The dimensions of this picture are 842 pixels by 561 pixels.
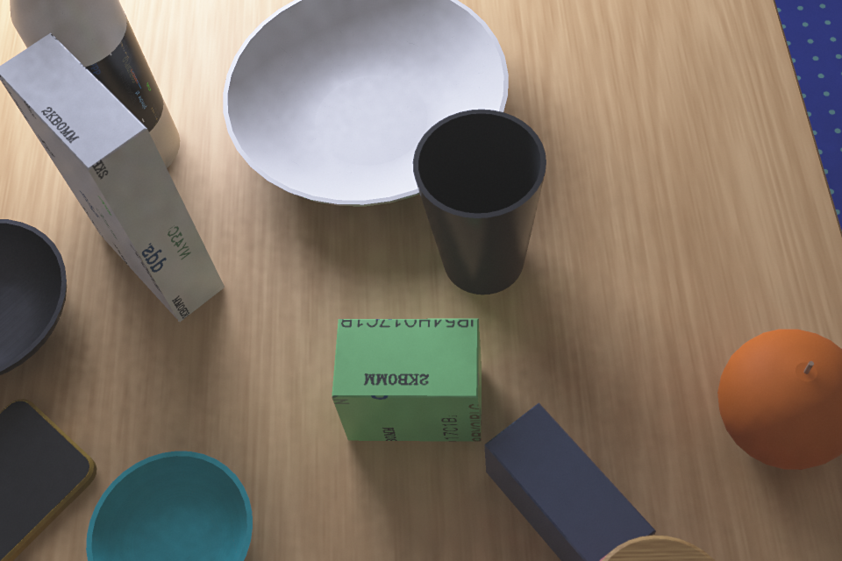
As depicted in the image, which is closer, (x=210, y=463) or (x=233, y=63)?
(x=210, y=463)

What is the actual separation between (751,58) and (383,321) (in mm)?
338

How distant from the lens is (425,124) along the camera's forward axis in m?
0.71

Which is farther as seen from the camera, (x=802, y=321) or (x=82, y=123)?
(x=802, y=321)

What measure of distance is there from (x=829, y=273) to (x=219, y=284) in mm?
372

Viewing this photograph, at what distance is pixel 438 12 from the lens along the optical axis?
0.72 m

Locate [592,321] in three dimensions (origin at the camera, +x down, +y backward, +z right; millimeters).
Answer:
(24, -631, 103)

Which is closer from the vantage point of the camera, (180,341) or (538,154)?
(538,154)

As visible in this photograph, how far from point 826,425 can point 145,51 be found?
52.7 cm

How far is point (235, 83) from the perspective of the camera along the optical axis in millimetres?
697

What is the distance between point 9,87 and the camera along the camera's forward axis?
54.3 cm

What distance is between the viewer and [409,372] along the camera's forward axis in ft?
1.81

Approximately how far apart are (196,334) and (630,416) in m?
0.27

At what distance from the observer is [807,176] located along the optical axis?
0.67m

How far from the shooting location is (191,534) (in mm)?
581

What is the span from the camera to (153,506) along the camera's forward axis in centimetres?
59.0

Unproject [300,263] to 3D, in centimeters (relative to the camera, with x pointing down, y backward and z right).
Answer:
(-1.1, -66.6, -7.6)
